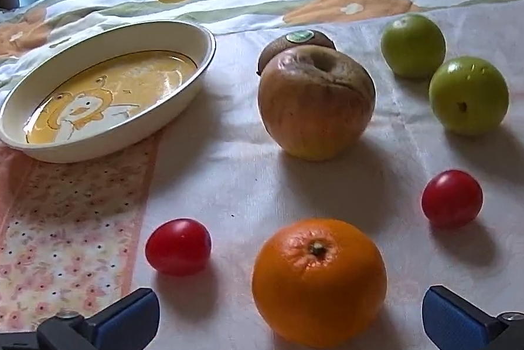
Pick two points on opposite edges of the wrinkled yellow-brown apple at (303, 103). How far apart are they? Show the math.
Physical size ≈ 6.8 cm
Opposite edges: (273, 139), (345, 54)
Size in the image = √((345 - 273)² + (139 - 54)²) = 111 px
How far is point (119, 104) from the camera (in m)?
0.338
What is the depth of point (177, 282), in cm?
21.8
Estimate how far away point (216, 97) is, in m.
0.335
